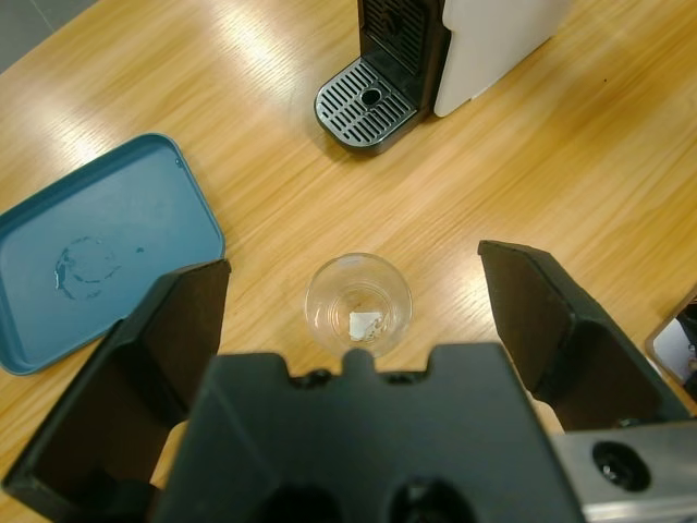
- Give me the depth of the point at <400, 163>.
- Looking through the camera, the point at <400, 163> is about 32.0 centimeters away.
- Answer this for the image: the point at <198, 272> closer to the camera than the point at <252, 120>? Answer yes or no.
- Yes
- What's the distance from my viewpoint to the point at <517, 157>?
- In camera coordinates, the point at <517, 157> has a depth of 31.4 centimeters.
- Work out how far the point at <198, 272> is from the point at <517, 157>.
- The distance from the point at <198, 272> to the point at <517, 157> is 32.0 centimeters.
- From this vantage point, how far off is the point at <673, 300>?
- The point at <673, 300> lies at roughly 27.9 centimeters from the camera.
